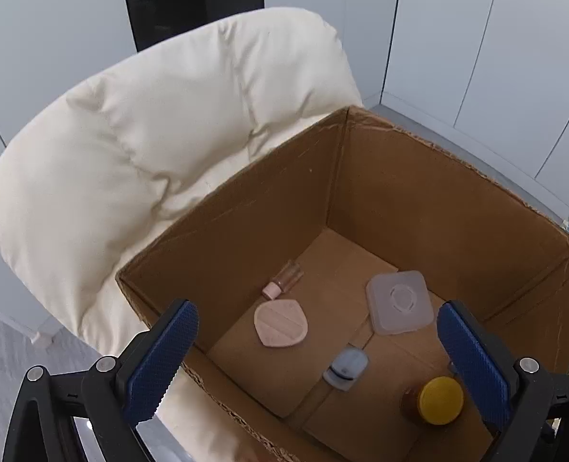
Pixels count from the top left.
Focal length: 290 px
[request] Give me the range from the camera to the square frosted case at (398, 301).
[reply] ~0.350m
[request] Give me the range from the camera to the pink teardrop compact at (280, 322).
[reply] ~0.352m
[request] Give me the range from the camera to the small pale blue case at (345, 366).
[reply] ~0.318m
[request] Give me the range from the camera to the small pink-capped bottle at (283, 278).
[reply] ~0.391m
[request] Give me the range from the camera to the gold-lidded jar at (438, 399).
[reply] ~0.243m
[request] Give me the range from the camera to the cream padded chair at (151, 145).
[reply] ~0.283m
